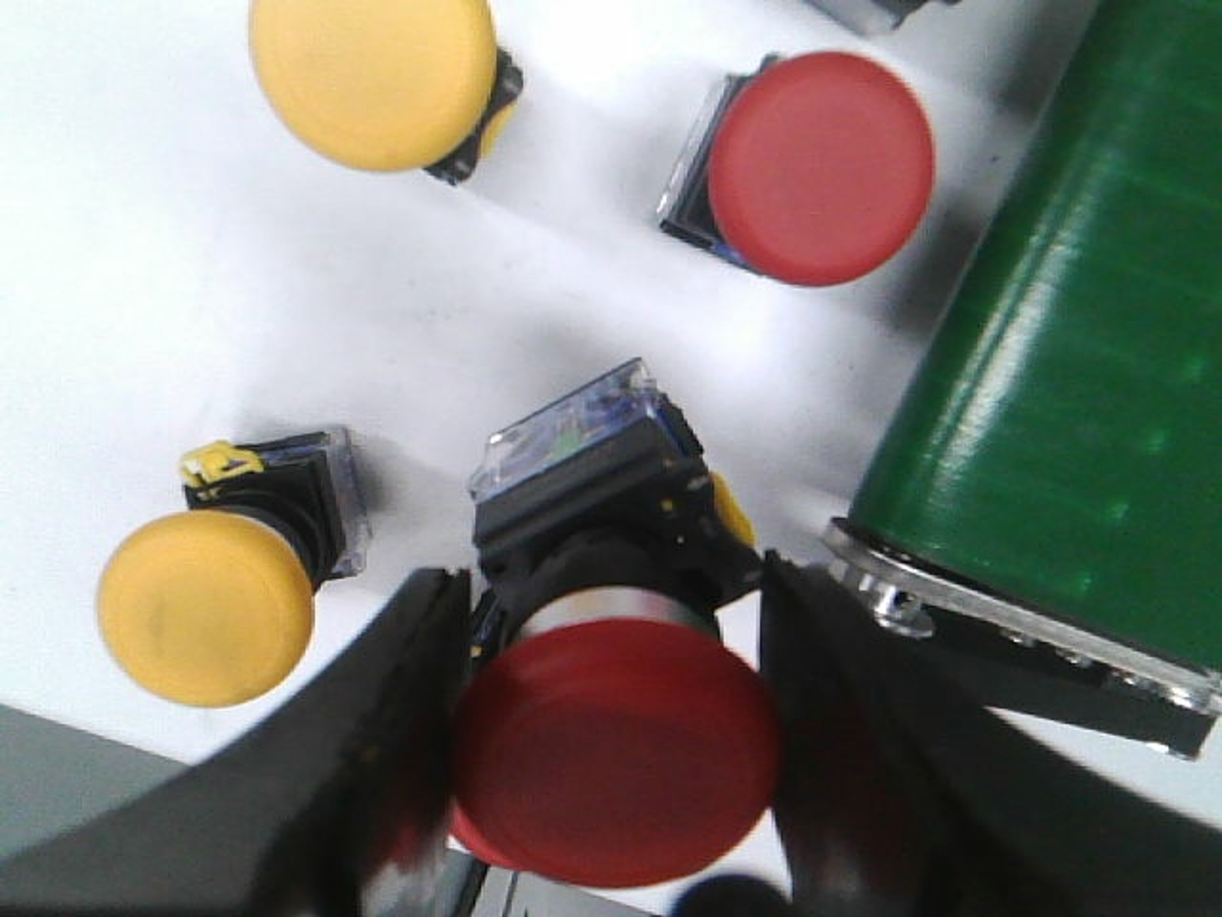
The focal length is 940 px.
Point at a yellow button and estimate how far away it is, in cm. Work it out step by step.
Pixel: (205, 597)
Opposite edges: (98, 608), (312, 608)
Apparent span = 312 - 98 = 214 px
Real span ~ 3.8 cm
Depth = focal length * real span / apparent span = 940 * 3.8 / 214 = 16.7 cm
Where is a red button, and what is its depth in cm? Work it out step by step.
Pixel: (821, 163)
Opposite edges: (821, 54), (821, 283)
Apparent span = 283 - 54 = 229 px
Real span ~ 3.8 cm
Depth = focal length * real span / apparent span = 940 * 3.8 / 229 = 15.6 cm
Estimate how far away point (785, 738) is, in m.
0.102
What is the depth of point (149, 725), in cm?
25.8
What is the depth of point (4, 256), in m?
0.227
